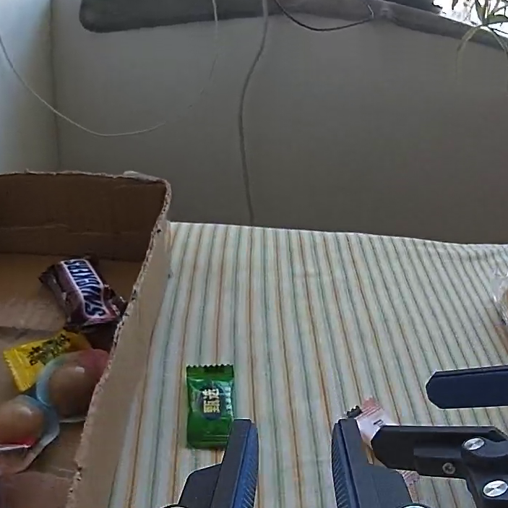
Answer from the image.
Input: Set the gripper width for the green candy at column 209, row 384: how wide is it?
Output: ~2.2 cm.
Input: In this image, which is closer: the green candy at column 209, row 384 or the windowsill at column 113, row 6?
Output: The green candy.
